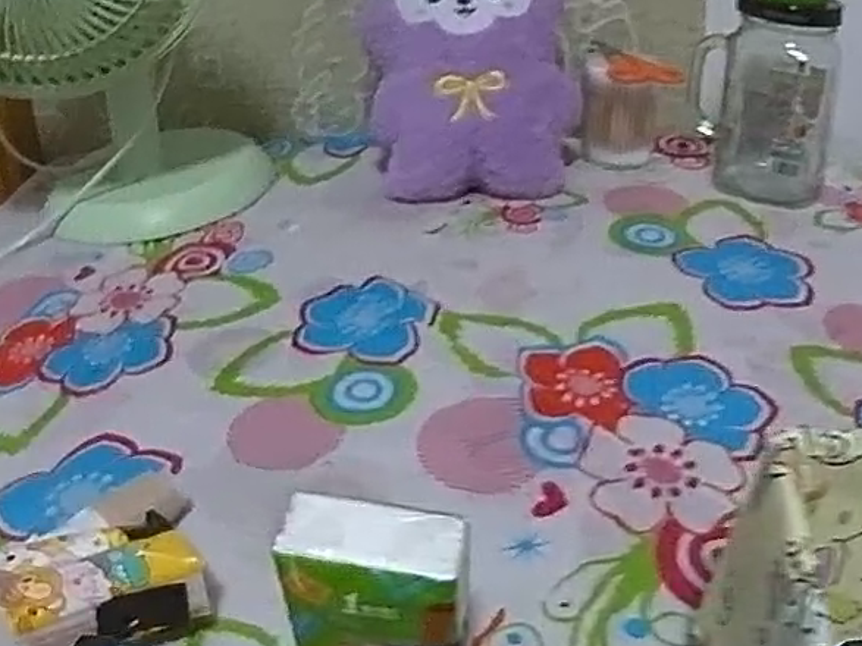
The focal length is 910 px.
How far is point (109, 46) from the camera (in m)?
0.475
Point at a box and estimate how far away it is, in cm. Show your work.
Position in the image: (375, 579)
Opposite edges: (283, 590), (463, 618)
Apparent span = √((463 − 283)² + (618 − 590)²) = 182 px
Real span ≈ 5.2 cm
Distance = focal length × real span ÷ apparent span = 910 × 5.2 ÷ 182 = 26.0 cm
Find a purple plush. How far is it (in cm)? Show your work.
Position in the image: (472, 102)
Opposite edges: (373, 65), (557, 44)
Apparent span = √((557 − 373)² + (65 − 44)²) = 185 px
Real span ≈ 12.6 cm
Distance = focal length × real span ÷ apparent span = 910 × 12.6 ÷ 185 = 62.0 cm
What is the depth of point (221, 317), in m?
0.484
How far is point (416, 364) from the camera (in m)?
0.441
